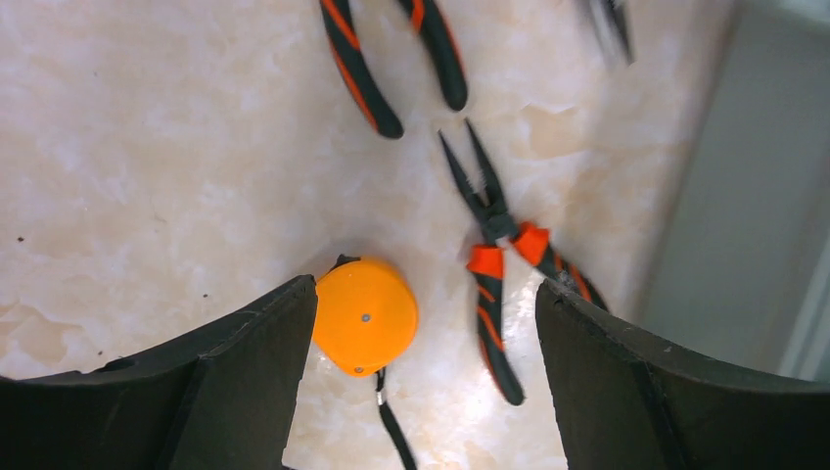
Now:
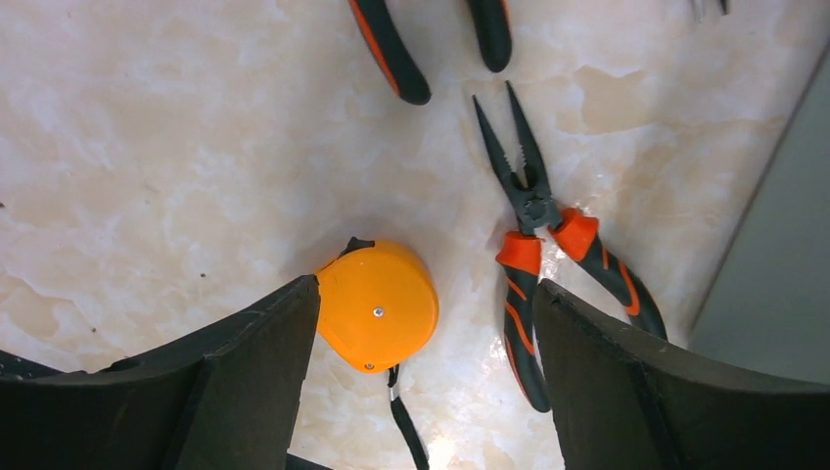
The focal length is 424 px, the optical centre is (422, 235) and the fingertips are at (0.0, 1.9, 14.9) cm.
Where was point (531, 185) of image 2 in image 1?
[492, 203]
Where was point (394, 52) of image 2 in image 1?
[372, 96]
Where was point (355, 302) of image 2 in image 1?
[345, 309]
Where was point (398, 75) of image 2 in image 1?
[376, 115]
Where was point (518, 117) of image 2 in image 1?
[477, 147]
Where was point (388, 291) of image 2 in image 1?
[374, 299]
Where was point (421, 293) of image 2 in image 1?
[403, 300]
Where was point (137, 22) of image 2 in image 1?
[154, 78]
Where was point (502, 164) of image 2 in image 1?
[466, 187]
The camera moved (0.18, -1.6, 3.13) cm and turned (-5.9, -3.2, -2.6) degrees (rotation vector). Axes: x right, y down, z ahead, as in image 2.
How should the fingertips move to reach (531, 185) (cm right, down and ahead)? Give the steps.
Same point in image 1: (492, 203)
Lens distortion: small
Without the rotation = (492, 203) rotated by (5.9, 3.2, 2.6) degrees = (520, 162)
Disparity in y = 162 − 185 = -23 px
Pixels from centre = 162 − 235 = -73 px
Depth = (focal length × move down − pixels from centre × move ahead) / disparity = (424 × (-1.6) − (-73) × 3.13) / (-23) = (-678.4 − (-228.49)) / (-23) = -449.91 / (-23) = 19.6 cm
Right of the camera = (x − centre x) × depth / focal length = (531 − 422) × 19.6 / 424 = 5.0 cm
Down from the camera = (y − centre y) × depth / focal length = (185 − 235) × 19.6 / 424 = -2.3 cm
From the fingertips = (right, down, depth) − fingertips = (5.0, -2.3, 19.6) − (0.0, 1.9, 14.9) = (5.0, -4.2, 4.7) cm
Is that point where the fingertips would close? no
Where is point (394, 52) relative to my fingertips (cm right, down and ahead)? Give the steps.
Same point in image 1: (372, 96)
Lens distortion: small
Without the rotation = (372, 96) rotated by (5.9, 3.2, 2.6) degrees = (402, 45)
Disparity in x = 402 − 394 = 8 px, too small to triangulate
Estimated depth ≈ 16.6 cm
Right of the camera = (x − centre x) × depth / focal length = (394 − 422) × 16.6 / 424 = -1.1 cm
Down from the camera = (y − centre y) × depth / focal length = (52 − 235) × 16.6 / 424 = -7.2 cm
From the fingertips = (right, down, depth) − fingertips = (-1.1, -7.2, 16.6) − (0.0, 1.9, 14.9) = (-1.1, -9.1, 1.7) cm
Is that point where the fingertips would close? no
